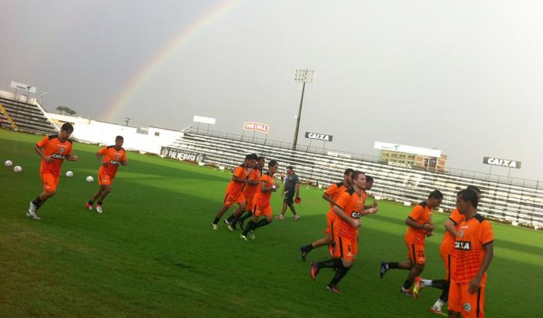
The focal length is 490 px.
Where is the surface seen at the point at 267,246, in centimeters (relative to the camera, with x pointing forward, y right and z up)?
(1199, -10, -214)

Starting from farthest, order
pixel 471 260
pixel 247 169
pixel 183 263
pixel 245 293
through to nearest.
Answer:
pixel 247 169 → pixel 183 263 → pixel 245 293 → pixel 471 260

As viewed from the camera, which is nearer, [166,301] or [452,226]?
[166,301]

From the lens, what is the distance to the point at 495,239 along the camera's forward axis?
24625mm

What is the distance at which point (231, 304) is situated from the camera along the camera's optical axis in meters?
6.27

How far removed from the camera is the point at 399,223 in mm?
25656

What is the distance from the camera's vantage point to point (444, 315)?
322 inches

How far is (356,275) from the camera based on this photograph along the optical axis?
1041 cm

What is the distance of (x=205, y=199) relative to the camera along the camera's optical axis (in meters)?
21.2

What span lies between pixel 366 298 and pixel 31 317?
5.45 meters

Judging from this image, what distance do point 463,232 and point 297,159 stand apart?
61690 mm

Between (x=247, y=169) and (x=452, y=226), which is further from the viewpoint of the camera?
(x=247, y=169)

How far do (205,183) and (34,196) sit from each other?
57.5ft

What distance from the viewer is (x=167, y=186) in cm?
2423

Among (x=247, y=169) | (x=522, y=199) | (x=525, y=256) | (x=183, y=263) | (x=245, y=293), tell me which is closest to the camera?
(x=245, y=293)

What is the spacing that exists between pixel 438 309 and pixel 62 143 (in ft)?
26.7

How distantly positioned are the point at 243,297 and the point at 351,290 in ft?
9.08

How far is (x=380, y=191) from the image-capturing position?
189 ft

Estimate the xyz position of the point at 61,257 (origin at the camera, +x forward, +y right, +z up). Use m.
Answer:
(7.14, -3.07, -1.44)

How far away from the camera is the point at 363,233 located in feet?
61.7

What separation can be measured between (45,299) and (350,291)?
5237 millimetres

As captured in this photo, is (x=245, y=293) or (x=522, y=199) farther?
(x=522, y=199)

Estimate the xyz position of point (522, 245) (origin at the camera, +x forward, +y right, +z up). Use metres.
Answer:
(24.22, 12.43, -4.28)
